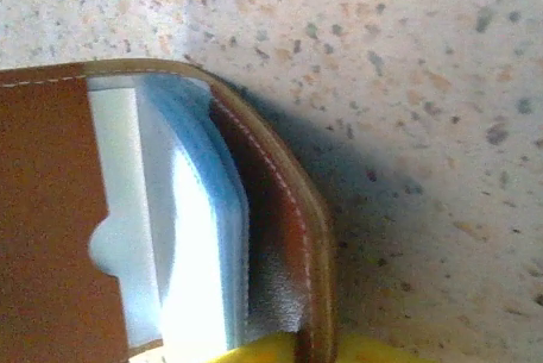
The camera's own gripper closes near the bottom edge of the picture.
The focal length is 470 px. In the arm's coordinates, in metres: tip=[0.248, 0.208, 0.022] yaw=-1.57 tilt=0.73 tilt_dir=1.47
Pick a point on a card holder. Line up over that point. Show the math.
Card holder: pixel (33, 201)
Where the gripper would land: (359, 317)
Offset right in the picture ≈ -0.073 m
Offset up in the picture ≈ 0.020 m
Picture right, in the arm's axes = (cos(yaw), sin(yaw)) = (cos(-1.57), sin(-1.57)) = (0.001, -1.000)
Picture up, in the arm's axes = (-sin(yaw), cos(yaw)) = (1.000, 0.001)
Move = offset right · picture right + offset up · picture up = -0.073 · (0.001, -1.000) + 0.020 · (1.000, 0.001) = (0.020, 0.073) m
New position = tip + move = (0.248, 0.208) + (0.020, 0.073) = (0.268, 0.281) m
Length of the move = √(0.020² + 0.073²) = 0.076 m
Already lined up (within 0.02 m)? 0.076 ≥ 0.02, so no
